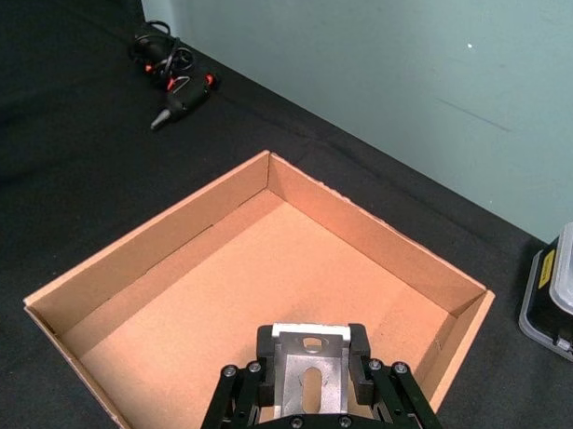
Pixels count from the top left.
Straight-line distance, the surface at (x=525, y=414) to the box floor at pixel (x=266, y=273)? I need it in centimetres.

about 18.8 centimetres

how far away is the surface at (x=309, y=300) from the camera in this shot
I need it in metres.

about 0.262 metres

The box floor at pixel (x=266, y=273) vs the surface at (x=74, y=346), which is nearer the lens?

the surface at (x=74, y=346)

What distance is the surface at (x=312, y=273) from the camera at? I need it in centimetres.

about 27.8 centimetres

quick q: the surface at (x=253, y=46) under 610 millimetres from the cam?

no

